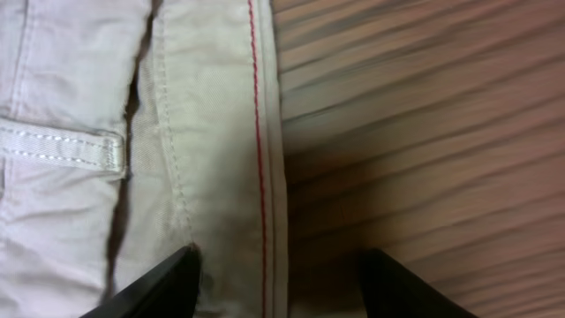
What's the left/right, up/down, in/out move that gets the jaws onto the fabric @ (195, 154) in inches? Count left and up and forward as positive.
(1.1, 1.3, 0.6)
